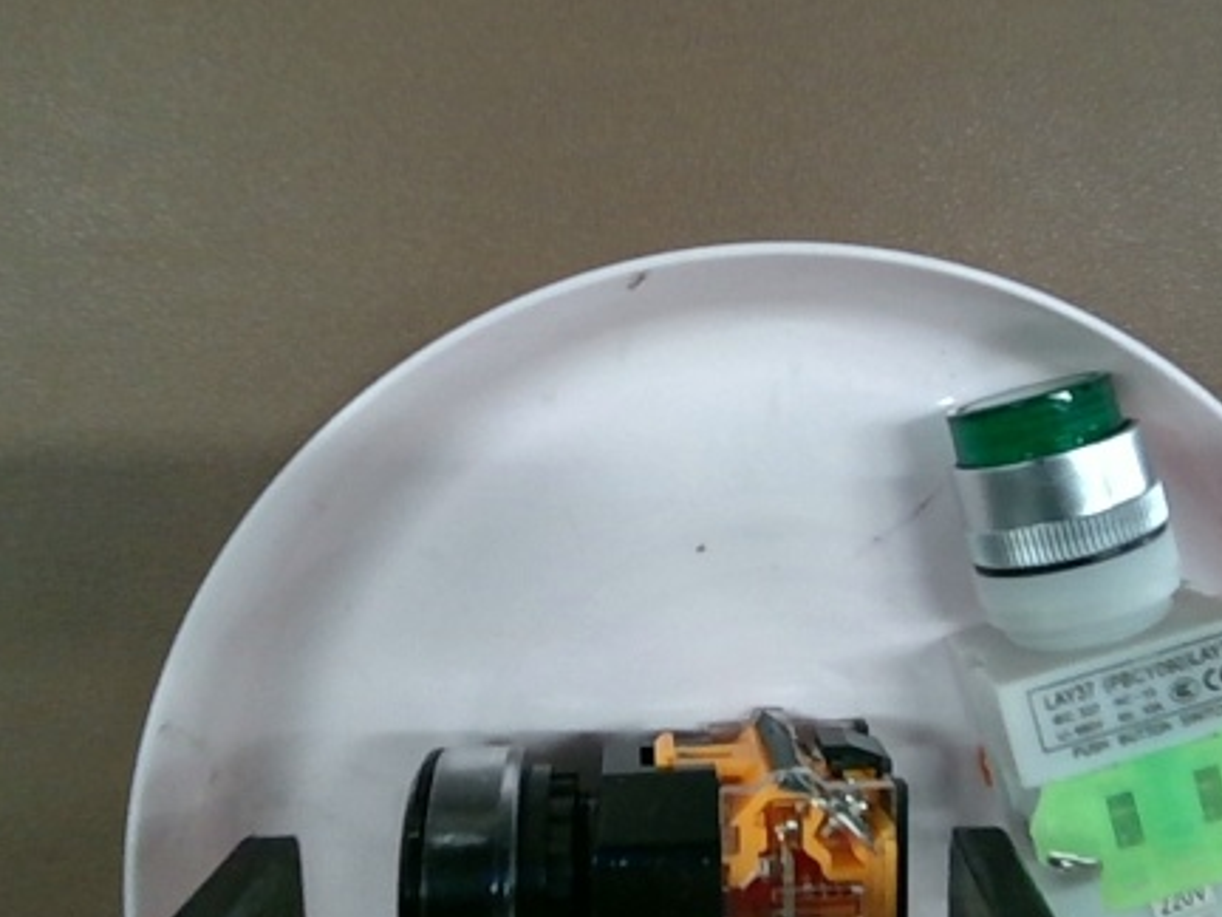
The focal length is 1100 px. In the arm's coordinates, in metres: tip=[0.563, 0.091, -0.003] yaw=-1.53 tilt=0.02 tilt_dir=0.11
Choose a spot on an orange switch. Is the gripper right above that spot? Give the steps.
Orange switch: pixel (694, 898)
Going straight down, the gripper lands at: (633, 858)
Gap right in the picture ≈ 0.009 m
Gap up in the picture ≈ 0.004 m
Picture right, in the arm's axes = (cos(yaw), sin(yaw)) = (cos(-1.53), sin(-1.53)) = (0.041, -0.999)
Picture up, in the arm's axes = (-sin(yaw), cos(yaw)) = (0.999, 0.041)
Move = gap right × picture right + gap up × picture up = 0.009 × (0.041, -0.999) + 0.004 × (0.999, 0.041) = (0.004, -0.009) m
New position = tip + move = (0.563, 0.091) + (0.004, -0.009) = (0.567, 0.082) m
Distance to move = √(0.004² + (-0.009)²) = 0.010 m
Lined up (within 0.02 m)? 0.010 < 0.02, so yes
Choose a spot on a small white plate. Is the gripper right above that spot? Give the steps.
Small white plate: pixel (635, 457)
Going straight down, the gripper lands at: (633, 858)
Gap right in the picture ≈ 0.001 m
Gap up in the picture ≈ 0.060 m
Picture right, in the arm's axes = (cos(yaw), sin(yaw)) = (cos(-1.53), sin(-1.53)) = (0.041, -0.999)
Picture up, in the arm's axes = (-sin(yaw), cos(yaw)) = (0.999, 0.041)
Move = gap right × picture right + gap up × picture up = 0.001 × (0.041, -0.999) + 0.060 × (0.999, 0.041) = (0.060, 0.001) m
New position = tip + move = (0.563, 0.091) + (0.060, 0.001) = (0.623, 0.092) m
Distance to move = √(0.060² + 0.001²) = 0.060 m
Lined up (within 0.02 m)? 0.060 ≥ 0.02, so no
